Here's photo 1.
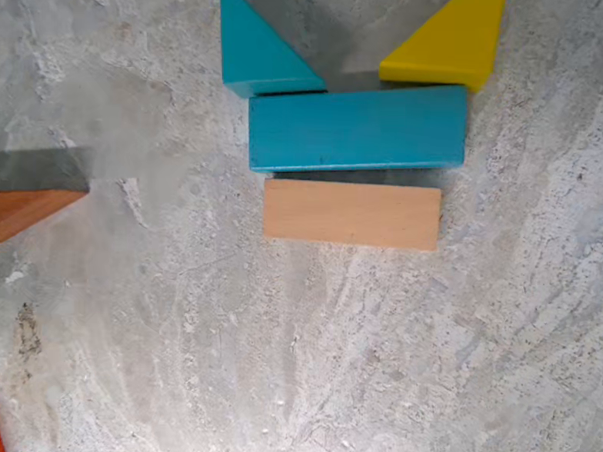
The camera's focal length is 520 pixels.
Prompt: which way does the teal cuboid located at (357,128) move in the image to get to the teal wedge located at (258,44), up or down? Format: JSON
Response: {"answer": "up"}

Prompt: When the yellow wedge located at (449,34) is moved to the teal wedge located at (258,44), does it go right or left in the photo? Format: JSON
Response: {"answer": "left"}

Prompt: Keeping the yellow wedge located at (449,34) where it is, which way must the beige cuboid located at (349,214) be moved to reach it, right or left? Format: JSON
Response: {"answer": "right"}

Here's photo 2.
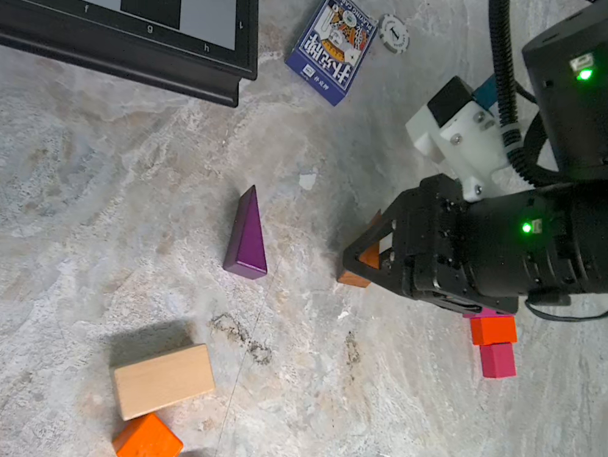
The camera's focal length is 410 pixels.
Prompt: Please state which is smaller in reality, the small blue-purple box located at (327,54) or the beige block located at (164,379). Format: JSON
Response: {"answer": "beige block"}

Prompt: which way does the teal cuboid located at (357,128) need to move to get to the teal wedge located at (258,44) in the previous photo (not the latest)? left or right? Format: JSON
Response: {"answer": "left"}

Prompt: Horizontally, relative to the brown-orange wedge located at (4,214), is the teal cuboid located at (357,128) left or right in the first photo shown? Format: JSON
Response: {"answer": "right"}

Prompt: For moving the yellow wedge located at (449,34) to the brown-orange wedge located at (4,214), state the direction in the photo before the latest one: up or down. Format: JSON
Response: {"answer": "down"}

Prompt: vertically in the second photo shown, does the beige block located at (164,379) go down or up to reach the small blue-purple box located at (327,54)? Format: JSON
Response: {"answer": "up"}

